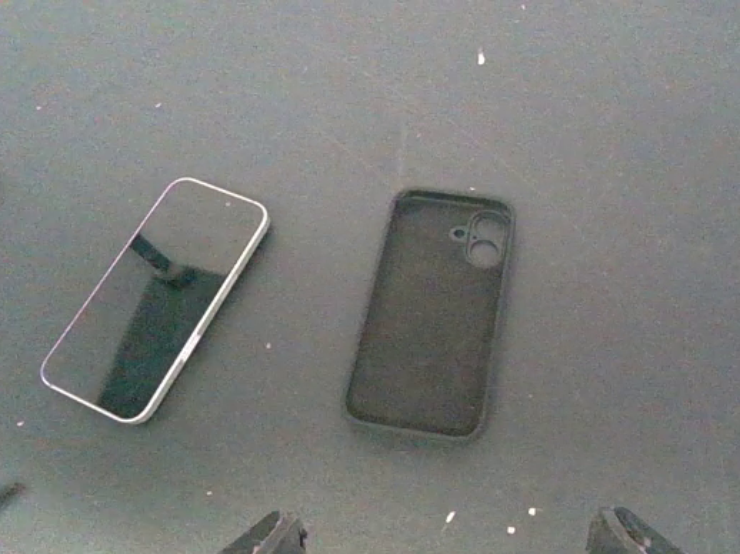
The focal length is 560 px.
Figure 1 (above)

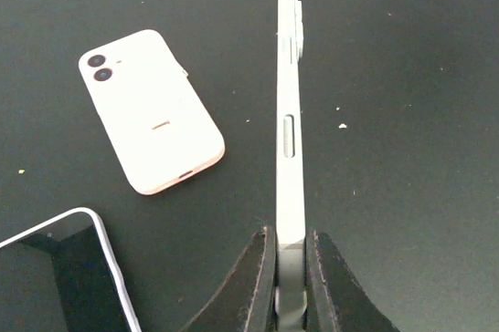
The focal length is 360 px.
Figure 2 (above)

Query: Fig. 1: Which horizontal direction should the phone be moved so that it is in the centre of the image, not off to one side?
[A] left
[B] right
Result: [B]
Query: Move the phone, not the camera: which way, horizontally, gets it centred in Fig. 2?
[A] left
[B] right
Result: [B]
